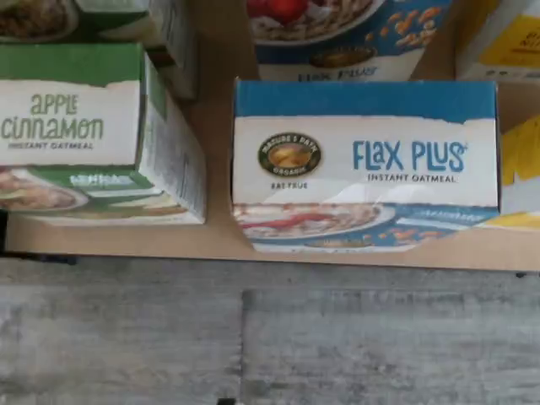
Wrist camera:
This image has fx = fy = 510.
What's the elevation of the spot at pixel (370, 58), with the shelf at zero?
Its height is 0.088 m.
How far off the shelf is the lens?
The camera is at 0.439 m.
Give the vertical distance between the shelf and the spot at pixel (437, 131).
It's 0.205 m up.
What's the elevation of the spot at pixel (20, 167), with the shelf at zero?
It's 0.204 m up.
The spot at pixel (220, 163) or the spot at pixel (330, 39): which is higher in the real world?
It's the spot at pixel (330, 39).
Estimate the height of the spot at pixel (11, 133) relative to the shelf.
It's 0.202 m up.
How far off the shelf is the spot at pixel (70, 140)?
It's 0.202 m up.
